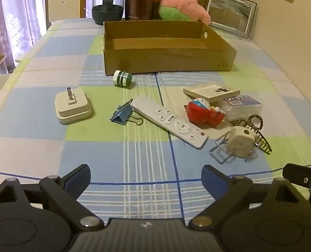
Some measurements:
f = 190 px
| depth to the white plug adapter near <72, 108> | 30.0 cm |
| the open brown cardboard box near <167, 61> camera depth | 42.0 cm |
| est. distance the white plug adapter near <72, 108> to the blue binder clip near <123, 115> | 8.9 cm |
| nearer item, point <68, 73> vs the white remote control near <168, 120> | the white remote control near <168, 120> |
| distance from point <21, 78> to the open brown cardboard box near <167, 61> | 36.3 cm |
